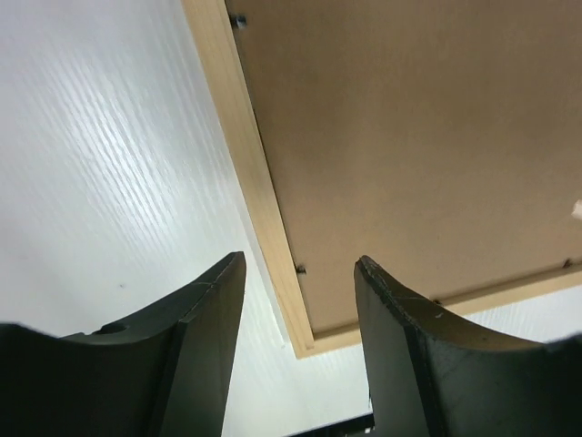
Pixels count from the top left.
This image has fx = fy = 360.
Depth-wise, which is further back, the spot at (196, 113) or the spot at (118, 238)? the spot at (118, 238)
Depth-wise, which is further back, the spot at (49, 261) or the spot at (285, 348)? the spot at (285, 348)
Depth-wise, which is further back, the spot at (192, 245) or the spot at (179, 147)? the spot at (192, 245)
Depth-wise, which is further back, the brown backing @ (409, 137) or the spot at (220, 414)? the brown backing @ (409, 137)
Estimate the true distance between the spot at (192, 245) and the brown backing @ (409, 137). 13.0 cm
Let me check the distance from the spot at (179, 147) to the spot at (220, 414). 11.6 cm
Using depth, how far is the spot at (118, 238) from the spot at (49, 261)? 4.1 cm
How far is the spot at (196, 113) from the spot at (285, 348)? 17.8 cm
